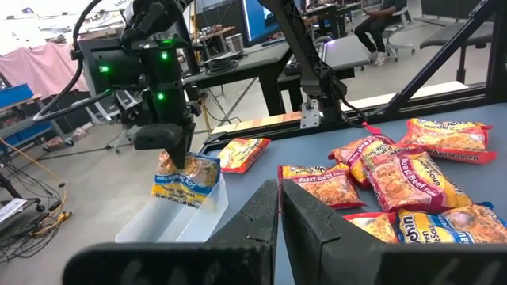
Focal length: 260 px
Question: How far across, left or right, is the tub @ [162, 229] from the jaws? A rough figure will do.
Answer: 183 millimetres left

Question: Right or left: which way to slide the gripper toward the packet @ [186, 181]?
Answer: left

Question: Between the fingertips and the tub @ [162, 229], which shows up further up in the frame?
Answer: the fingertips

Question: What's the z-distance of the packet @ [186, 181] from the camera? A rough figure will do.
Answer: 451 millimetres

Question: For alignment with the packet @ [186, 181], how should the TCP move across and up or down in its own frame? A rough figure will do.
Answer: 133 millimetres left / 159 millimetres down

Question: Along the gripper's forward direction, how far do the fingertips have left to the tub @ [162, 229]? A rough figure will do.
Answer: 293 millimetres

